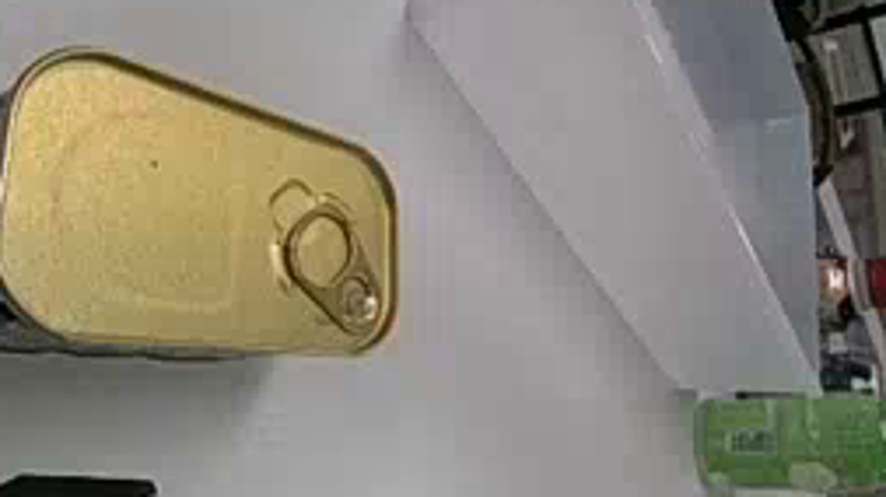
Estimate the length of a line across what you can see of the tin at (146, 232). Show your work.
True size ~ 5.7 cm
Edges: (140, 354), (155, 71)
Size in pixels = sqrt((155 - 140)**2 + (354 - 71)**2) = 283 px
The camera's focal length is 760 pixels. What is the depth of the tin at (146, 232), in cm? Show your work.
Distance = focal length * true size / size in pixels = 760 * 5.7 / 283 = 15.3 cm
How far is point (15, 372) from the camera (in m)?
0.167
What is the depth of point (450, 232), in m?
0.316
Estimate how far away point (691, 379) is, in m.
0.488
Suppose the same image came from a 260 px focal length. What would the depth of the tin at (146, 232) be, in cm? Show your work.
Distance = focal length * true size / size in pixels = 260 * 5.7 / 283 = 5.2 cm
